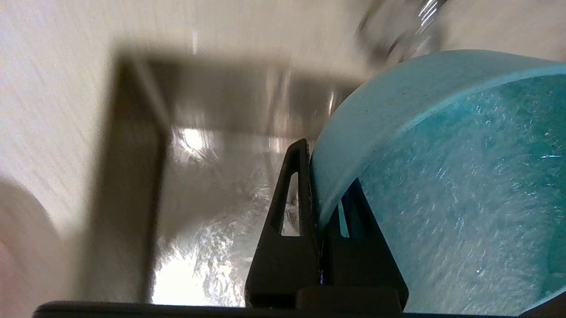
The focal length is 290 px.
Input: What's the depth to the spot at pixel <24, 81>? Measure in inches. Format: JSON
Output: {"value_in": 8.8}
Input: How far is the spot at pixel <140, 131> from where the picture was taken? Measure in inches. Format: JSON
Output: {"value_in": 11.1}
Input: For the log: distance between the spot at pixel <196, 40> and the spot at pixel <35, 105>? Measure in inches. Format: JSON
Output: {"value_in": 5.5}
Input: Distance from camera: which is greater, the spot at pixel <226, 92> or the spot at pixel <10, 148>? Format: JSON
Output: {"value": "spot at pixel <226, 92>"}
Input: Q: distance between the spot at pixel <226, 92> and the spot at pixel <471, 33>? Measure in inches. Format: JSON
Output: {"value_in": 11.9}
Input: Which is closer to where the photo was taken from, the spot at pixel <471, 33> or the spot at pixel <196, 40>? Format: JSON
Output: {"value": "spot at pixel <196, 40>"}
